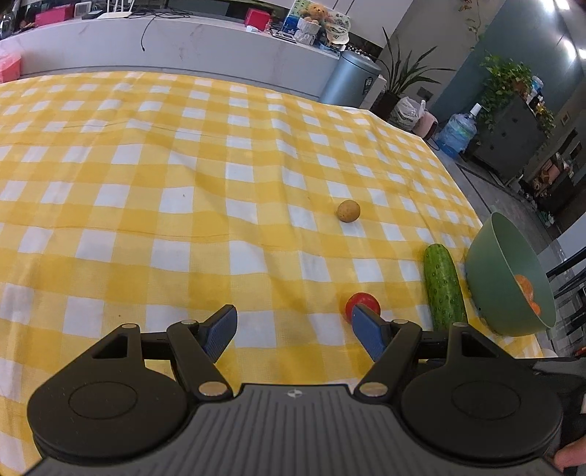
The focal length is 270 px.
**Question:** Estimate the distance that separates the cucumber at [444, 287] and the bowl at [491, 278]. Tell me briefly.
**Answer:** Close to 8.4 cm.

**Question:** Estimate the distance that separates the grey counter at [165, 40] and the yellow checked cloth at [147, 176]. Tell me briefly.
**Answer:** Close to 141.0 cm.

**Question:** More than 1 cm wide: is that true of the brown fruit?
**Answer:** Yes.

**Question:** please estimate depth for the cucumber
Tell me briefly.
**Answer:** Looks like 25.2 cm.

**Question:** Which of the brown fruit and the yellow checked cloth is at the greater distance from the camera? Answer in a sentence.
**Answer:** The brown fruit is farther.

